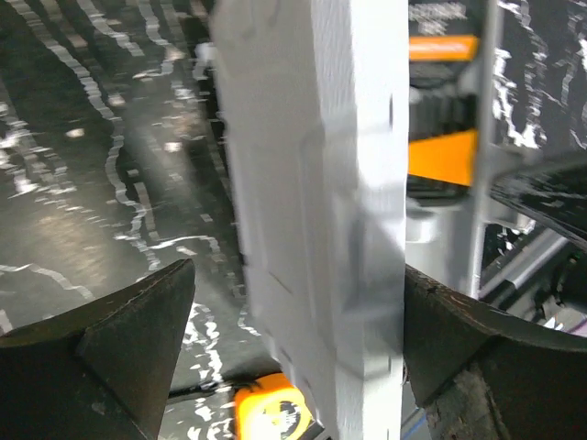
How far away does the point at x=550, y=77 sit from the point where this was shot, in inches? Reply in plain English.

Approximately 12.4 inches.

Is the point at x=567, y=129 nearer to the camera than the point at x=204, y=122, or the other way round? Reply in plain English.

The point at x=204, y=122 is closer.

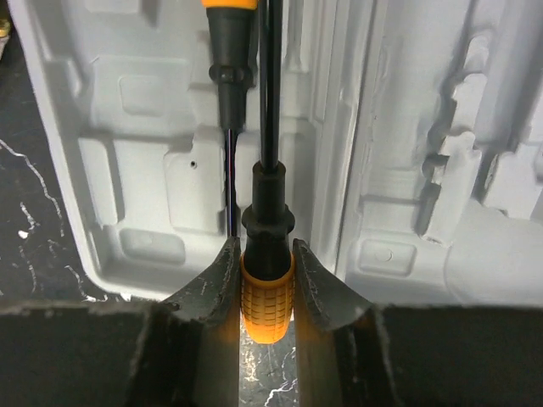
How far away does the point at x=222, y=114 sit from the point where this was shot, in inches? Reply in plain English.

Approximately 5.1 inches.

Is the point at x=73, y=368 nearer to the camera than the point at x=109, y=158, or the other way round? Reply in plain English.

The point at x=73, y=368 is closer.

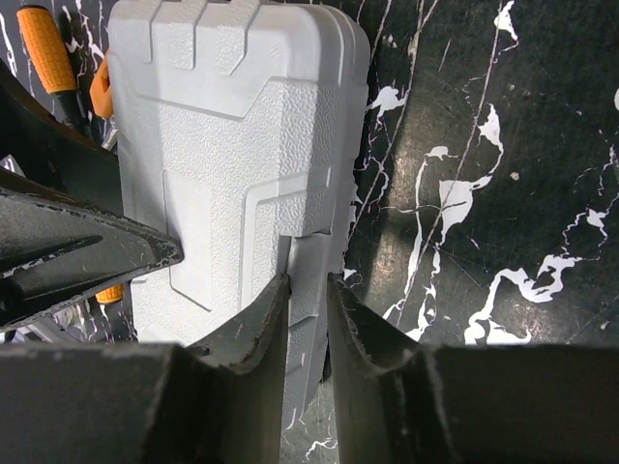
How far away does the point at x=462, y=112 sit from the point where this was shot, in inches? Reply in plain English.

Approximately 5.4 inches.

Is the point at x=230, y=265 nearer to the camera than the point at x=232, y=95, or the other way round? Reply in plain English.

The point at x=232, y=95 is closer.

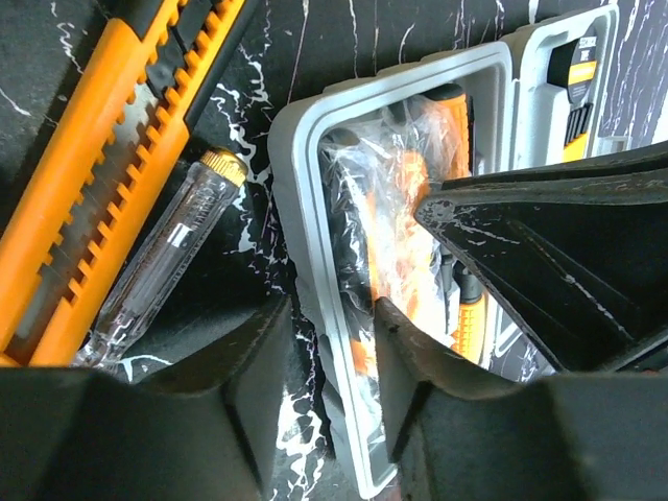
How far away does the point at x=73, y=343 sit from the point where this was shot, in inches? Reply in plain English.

Approximately 3.9 inches.

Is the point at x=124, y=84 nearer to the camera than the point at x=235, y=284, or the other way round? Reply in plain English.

The point at x=124, y=84 is closer.

